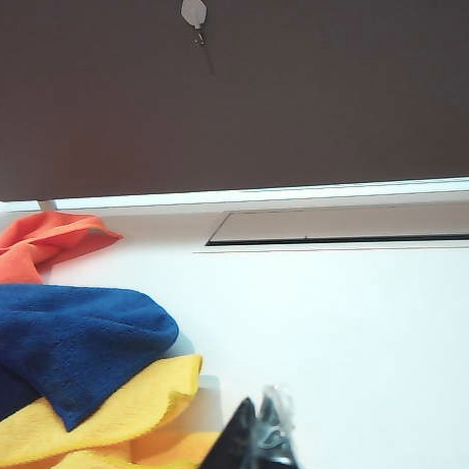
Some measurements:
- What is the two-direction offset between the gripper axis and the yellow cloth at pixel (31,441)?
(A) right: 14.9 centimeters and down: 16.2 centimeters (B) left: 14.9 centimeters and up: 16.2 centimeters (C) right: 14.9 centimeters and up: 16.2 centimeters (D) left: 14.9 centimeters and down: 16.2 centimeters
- (D)
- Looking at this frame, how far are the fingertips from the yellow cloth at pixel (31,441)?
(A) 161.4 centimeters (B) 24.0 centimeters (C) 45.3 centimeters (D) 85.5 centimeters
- (B)
